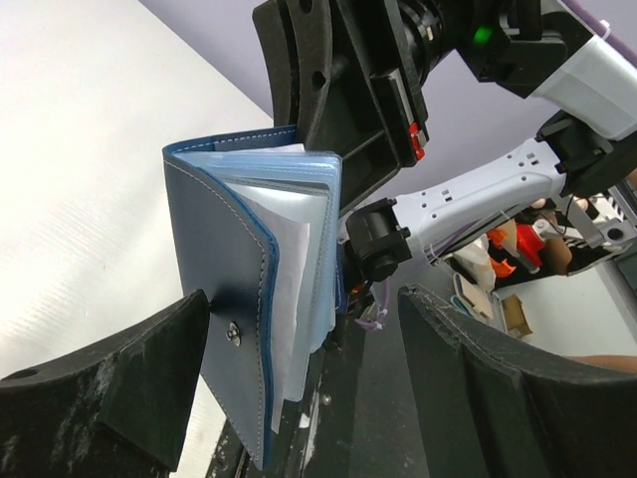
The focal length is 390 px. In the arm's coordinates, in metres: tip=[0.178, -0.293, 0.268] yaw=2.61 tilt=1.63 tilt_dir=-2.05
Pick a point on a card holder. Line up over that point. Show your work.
Card holder: at (269, 338)
Where the gripper would land: (98, 452)
Offset right in the image ≈ -0.014 m (measured parallel to the ground, though from here the point appears right of the landing spot)
Offset up in the image ≈ -0.024 m (measured parallel to the ground, though from here the point appears above the landing spot)
Image right, in the arm's axes = (cos(yaw), sin(yaw)) = (cos(2.61), sin(2.61)) = (-0.862, 0.507)
Image up, in the arm's axes = (-sin(yaw), cos(yaw)) = (-0.507, -0.862)
Move = offset right × image right + offset up × image up = -0.014 × (-0.862, 0.507) + (-0.024) × (-0.507, -0.862) = (0.024, 0.014) m
Target = tip + move = (0.178, -0.293) + (0.024, 0.014) = (0.202, -0.279) m
Length of the move = √(0.024² + 0.014²) = 0.028 m
Lined up to begin with (within 0.02 m)? 0.028 ≥ 0.02, so no
